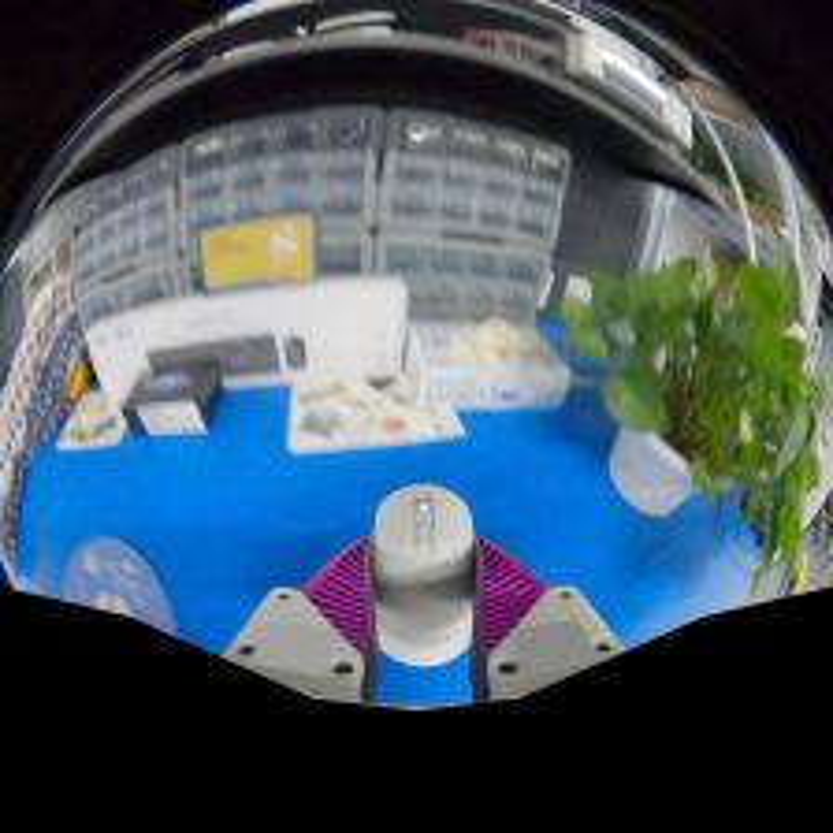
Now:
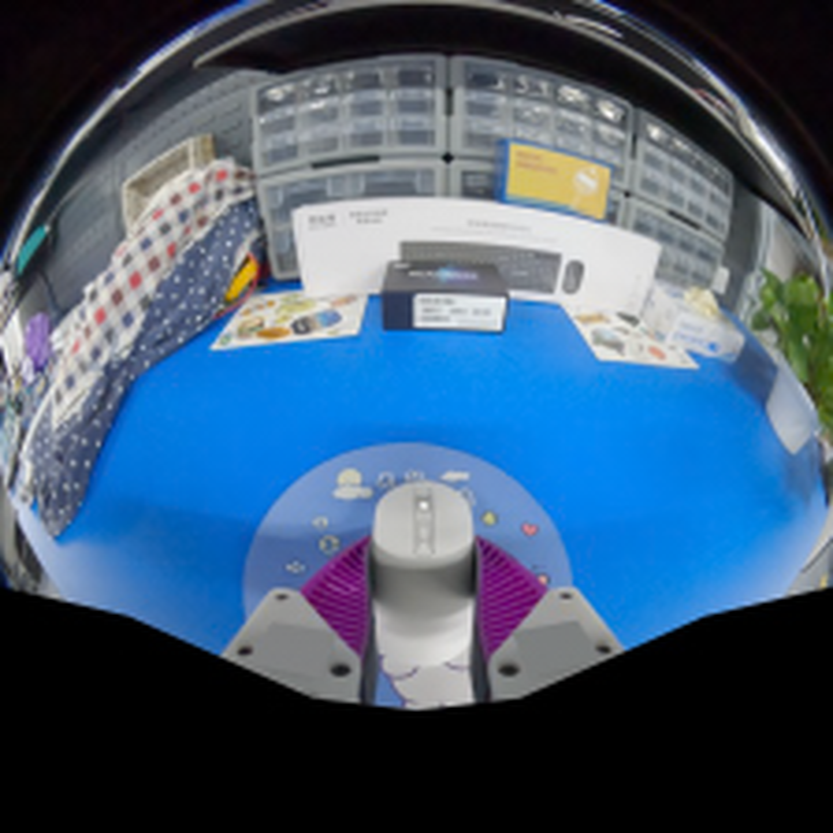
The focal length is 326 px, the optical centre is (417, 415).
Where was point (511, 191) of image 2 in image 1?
[210, 282]
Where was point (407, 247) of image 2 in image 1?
[150, 354]
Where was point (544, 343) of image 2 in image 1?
[240, 439]
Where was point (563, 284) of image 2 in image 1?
[287, 362]
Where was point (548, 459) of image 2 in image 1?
[185, 563]
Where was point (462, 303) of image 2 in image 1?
[167, 411]
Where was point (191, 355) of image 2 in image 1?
[49, 451]
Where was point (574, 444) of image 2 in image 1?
[210, 552]
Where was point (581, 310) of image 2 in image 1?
[315, 384]
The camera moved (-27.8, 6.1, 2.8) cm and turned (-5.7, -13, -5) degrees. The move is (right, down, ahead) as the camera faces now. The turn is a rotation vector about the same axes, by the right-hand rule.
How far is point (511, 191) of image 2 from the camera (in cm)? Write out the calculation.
In image 1: (210, 282)
Lens distortion: too large to triangulate
Depth: about 31.6 cm
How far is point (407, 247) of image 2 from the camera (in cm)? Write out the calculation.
In image 1: (150, 354)
Lens distortion: too large to triangulate
Depth: about 38.2 cm
